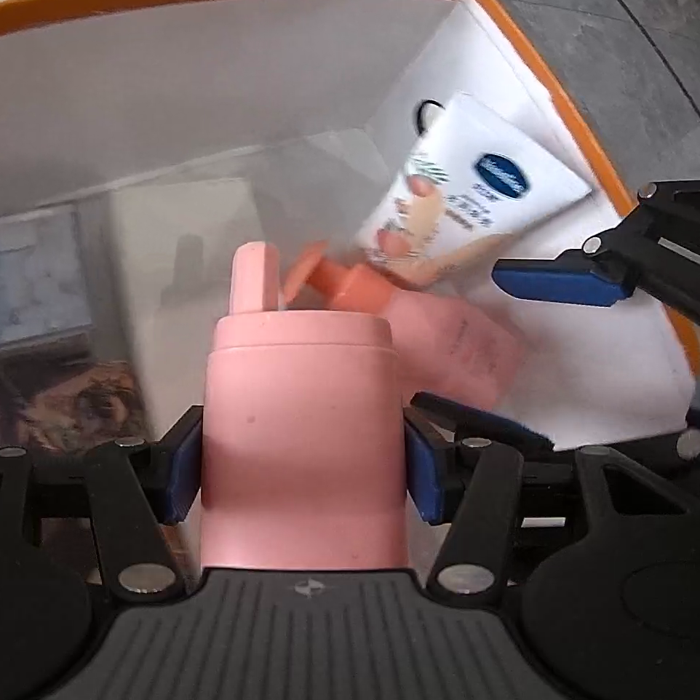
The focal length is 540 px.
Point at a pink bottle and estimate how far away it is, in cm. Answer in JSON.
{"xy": [303, 476], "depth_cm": 11.1}
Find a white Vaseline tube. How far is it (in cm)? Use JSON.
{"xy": [477, 180], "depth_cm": 18.2}
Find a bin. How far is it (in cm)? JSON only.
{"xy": [287, 78], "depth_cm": 21.2}
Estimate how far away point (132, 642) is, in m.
0.048
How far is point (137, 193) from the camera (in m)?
0.198
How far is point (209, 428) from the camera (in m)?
0.119
